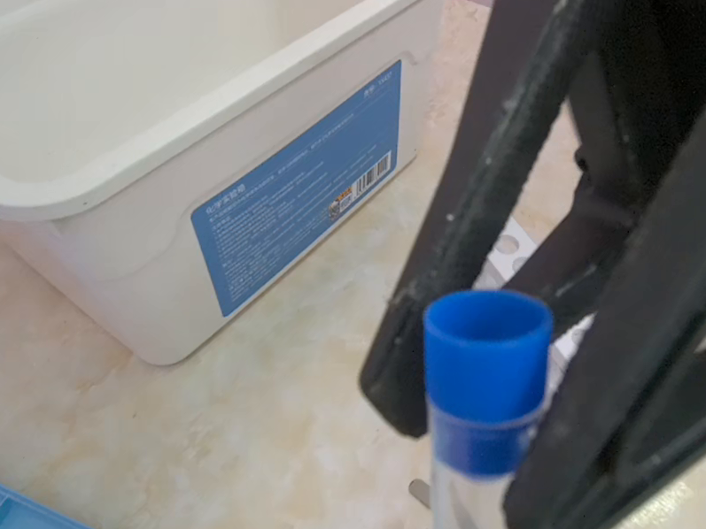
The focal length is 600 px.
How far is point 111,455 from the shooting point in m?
0.39

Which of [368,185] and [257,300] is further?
[368,185]

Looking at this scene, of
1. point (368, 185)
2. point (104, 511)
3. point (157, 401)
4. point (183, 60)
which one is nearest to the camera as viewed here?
point (104, 511)

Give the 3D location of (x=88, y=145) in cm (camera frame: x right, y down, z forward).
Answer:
(-19.7, -8.5, 51.8)

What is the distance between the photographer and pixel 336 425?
15.22 inches

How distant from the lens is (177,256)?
0.35 metres

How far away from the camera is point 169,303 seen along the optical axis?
37.2cm

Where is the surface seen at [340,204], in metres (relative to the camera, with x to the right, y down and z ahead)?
(-0.006, -0.041, 0.459)

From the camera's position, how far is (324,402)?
39.7 cm

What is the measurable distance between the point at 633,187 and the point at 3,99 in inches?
18.12

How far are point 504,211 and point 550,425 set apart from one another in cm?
3.3

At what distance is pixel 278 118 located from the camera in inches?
13.89

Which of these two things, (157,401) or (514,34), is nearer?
(514,34)

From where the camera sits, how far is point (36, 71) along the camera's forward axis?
470 mm

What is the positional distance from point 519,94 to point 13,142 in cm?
47.2

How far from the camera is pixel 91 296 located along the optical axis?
1.180ft

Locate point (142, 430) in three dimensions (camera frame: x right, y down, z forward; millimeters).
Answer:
(-123, 95, 397)

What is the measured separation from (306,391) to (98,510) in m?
0.13

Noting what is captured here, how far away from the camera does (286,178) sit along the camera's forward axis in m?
0.39

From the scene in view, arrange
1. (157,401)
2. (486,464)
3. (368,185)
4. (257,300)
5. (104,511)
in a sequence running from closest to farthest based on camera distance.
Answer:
(486,464) → (104,511) → (157,401) → (257,300) → (368,185)

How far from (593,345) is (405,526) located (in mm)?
315

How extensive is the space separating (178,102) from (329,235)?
0.18 meters
